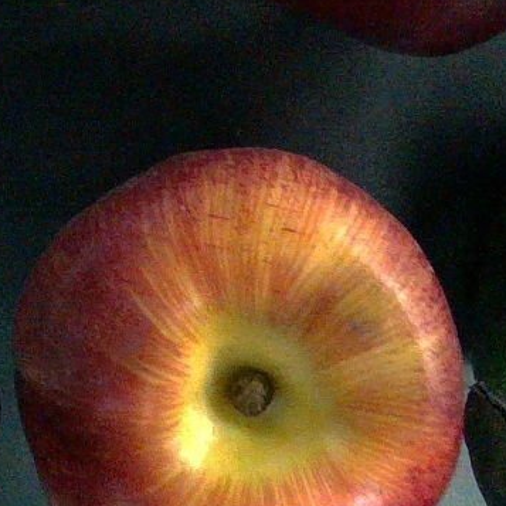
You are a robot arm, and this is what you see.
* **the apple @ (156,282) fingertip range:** 34 mm
